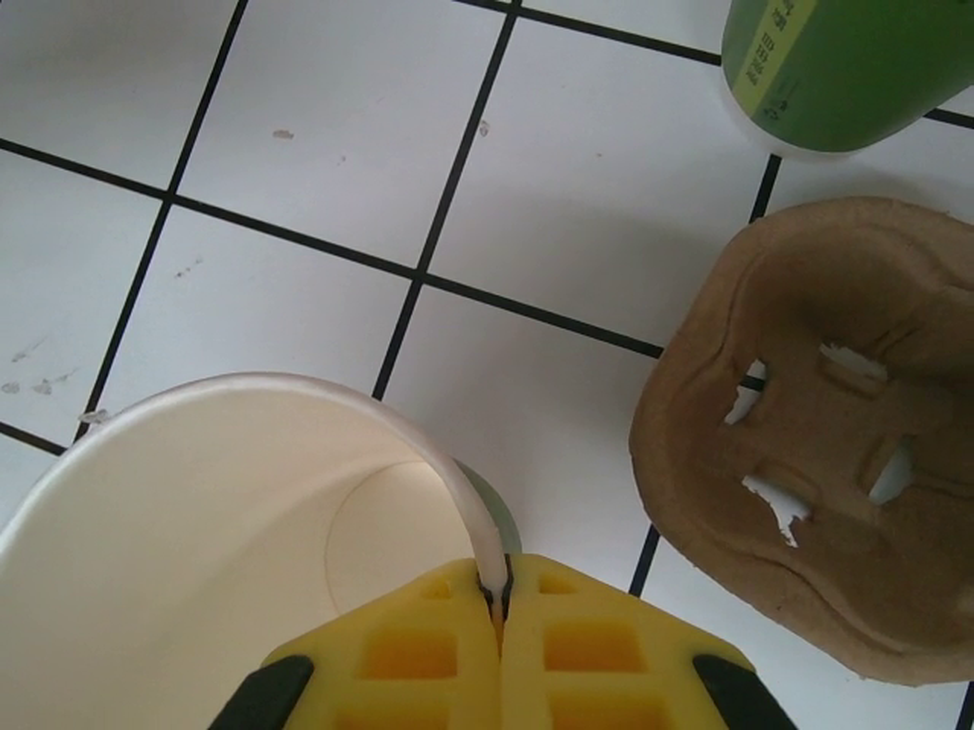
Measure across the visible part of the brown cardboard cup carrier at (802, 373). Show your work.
True size ≈ 10.4 cm
Endpoints: (802, 207), (802, 634)
Apparent size = 634 - 207 = 427 px
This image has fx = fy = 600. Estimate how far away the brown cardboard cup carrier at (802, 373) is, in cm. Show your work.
Distance from the camera = focal length * true size / apparent size = 600 * 10.4 / 427 = 14.6 cm
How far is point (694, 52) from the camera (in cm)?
20.0
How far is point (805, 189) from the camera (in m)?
0.192
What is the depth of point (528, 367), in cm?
19.8
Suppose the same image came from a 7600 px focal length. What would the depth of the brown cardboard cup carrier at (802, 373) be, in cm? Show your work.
Distance from the camera = focal length * true size / apparent size = 7600 * 10.4 / 427 = 185.1 cm
